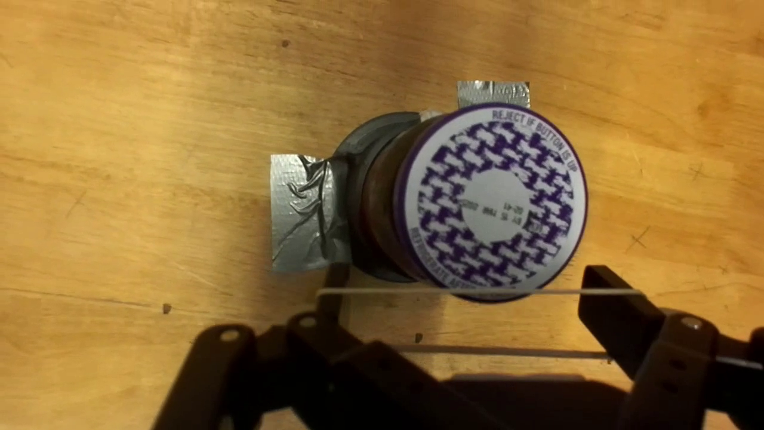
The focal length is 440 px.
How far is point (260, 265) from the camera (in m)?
0.263
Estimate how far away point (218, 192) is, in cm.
25.6
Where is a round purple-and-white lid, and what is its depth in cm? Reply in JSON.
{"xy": [492, 199], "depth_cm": 14.2}
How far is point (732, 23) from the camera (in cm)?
30.7
